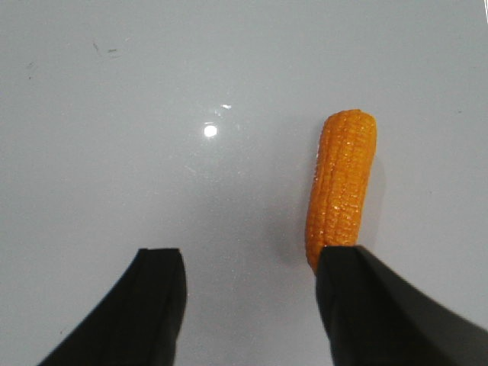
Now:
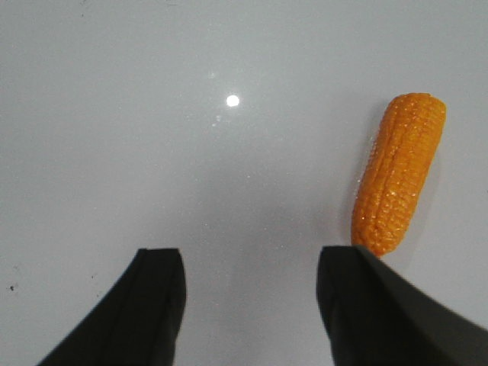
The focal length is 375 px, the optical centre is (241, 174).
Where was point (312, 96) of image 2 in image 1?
[256, 125]
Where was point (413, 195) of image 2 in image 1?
[356, 207]
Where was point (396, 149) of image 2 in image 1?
[334, 165]
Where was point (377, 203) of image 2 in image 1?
[323, 219]
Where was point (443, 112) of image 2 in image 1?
[372, 125]
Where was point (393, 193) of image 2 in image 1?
[336, 207]
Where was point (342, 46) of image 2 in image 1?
[278, 74]
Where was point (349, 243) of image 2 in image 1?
[307, 261]
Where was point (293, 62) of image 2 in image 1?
[235, 95]
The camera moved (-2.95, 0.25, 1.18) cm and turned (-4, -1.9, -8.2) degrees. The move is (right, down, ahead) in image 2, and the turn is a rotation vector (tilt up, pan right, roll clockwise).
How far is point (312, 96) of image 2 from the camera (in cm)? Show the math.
In image 1: (256, 125)
Lens distortion: small
Without the rotation = (256, 125) rotated by (4, 1.9, 8.2) degrees = (278, 102)
Parallax in x = 278 - 312 = -34 px
Pixels from centre = 278 - 241 = 37 px
Depth = (focal length * move right - pixels from centre * move ahead) / parallax = (375 * (-2.95) - 37 * 1.18) / (-34) = (-1106.25 - 43.66) / (-34) = -1149.91 / (-34) = 33.8 cm
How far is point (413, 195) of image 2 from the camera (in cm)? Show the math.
In image 1: (356, 207)
Lens distortion: small
Without the rotation = (356, 207) rotated by (4, 1.9, 8.2) degrees = (365, 198)
Parallax in x = 365 - 413 = -48 px
Pixels from centre = 365 - 241 = 124 px
Depth = (focal length * move right - pixels from centre * move ahead) / parallax = (375 * (-2.95) - 124 * 1.18) / (-48) = (-1106.25 - 146.32) / (-48) = -1252.57 / (-48) = 26.1 cm
